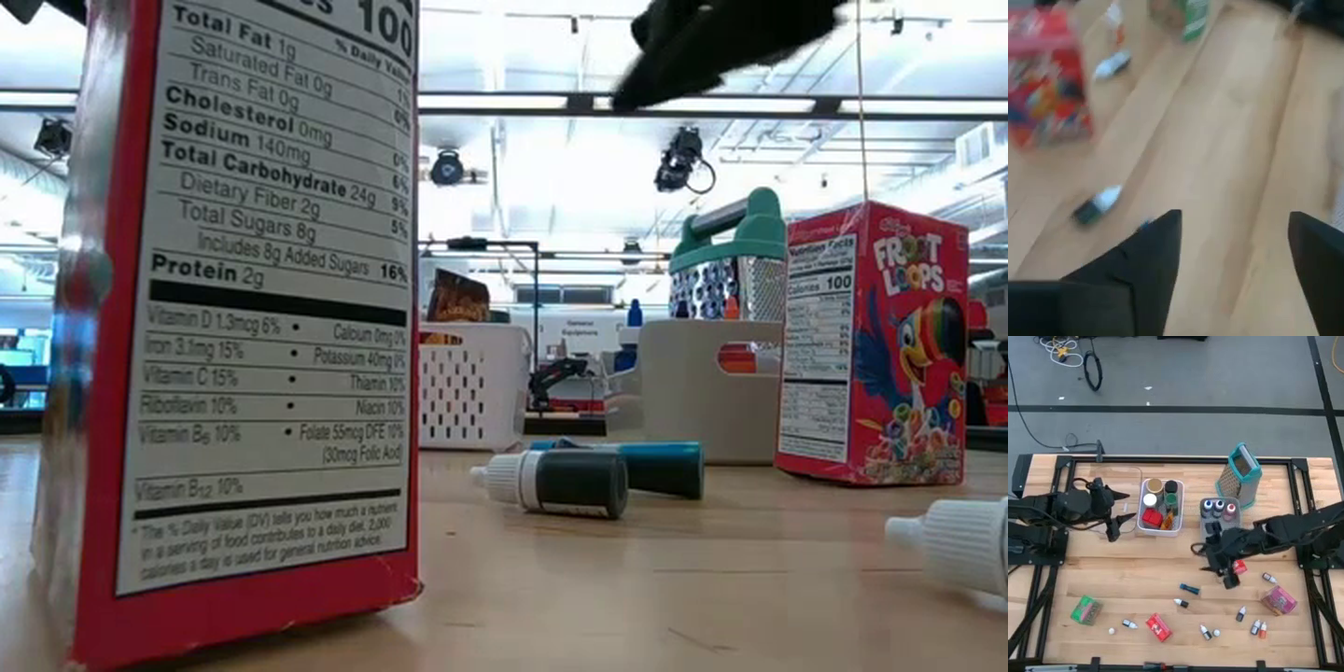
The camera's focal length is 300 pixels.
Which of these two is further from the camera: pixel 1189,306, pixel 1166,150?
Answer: pixel 1166,150
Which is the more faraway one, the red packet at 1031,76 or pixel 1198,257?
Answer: pixel 1198,257
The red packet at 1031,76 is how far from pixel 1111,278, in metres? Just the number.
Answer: 0.228
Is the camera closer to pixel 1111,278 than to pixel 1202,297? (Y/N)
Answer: Y
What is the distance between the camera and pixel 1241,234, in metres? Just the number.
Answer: 0.300
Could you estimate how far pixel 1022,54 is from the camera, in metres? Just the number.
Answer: 0.229
